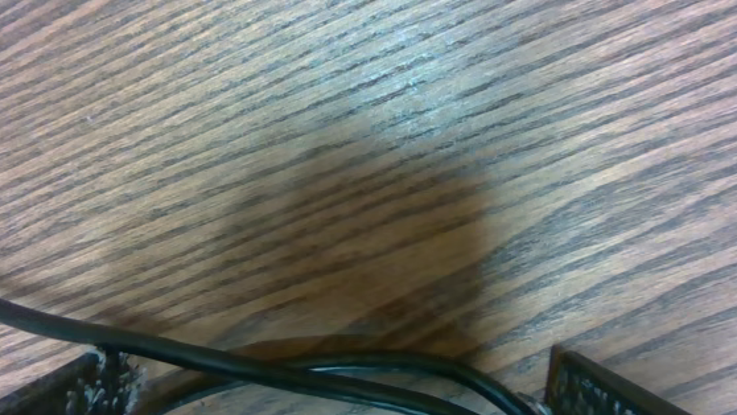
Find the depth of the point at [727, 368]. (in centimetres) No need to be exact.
10 cm
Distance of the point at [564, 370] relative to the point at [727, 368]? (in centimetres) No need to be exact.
4 cm
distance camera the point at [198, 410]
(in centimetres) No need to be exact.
10 cm
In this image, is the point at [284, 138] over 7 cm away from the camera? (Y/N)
Y
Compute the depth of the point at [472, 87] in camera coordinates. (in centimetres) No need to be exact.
10 cm
